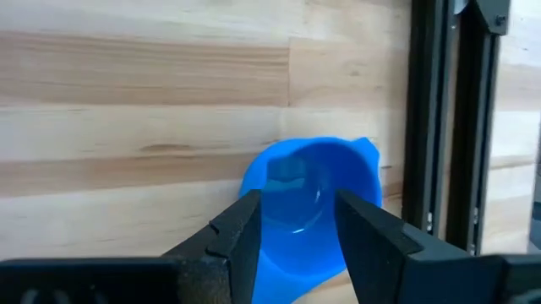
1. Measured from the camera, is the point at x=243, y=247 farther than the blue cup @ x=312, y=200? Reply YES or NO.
NO
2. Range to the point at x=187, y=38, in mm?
about 150 mm
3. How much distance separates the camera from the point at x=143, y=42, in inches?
about 5.6 in
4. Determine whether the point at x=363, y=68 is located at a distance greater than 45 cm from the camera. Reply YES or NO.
NO
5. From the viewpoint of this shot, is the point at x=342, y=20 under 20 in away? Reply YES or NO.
YES
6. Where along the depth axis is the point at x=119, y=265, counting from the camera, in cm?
about 3.4 cm
